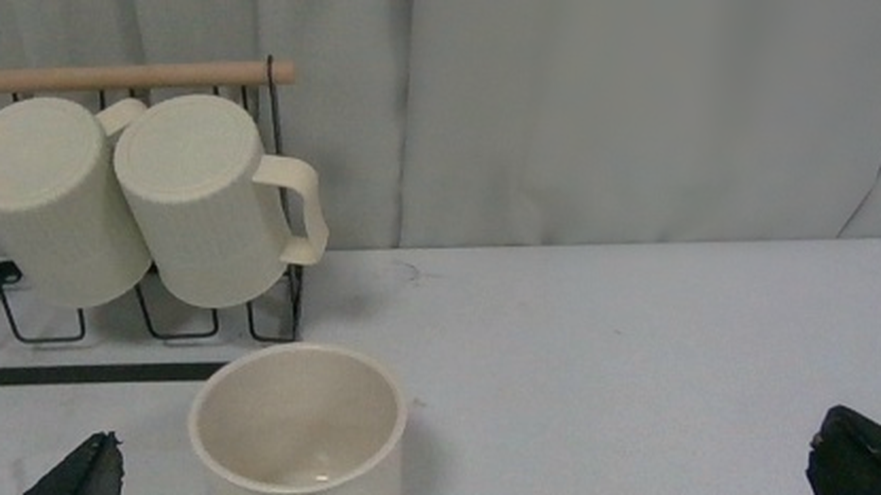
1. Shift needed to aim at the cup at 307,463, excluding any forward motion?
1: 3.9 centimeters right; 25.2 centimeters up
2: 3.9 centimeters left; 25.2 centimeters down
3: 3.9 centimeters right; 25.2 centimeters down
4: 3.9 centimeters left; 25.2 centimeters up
2
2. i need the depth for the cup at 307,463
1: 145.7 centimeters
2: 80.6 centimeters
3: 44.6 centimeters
3
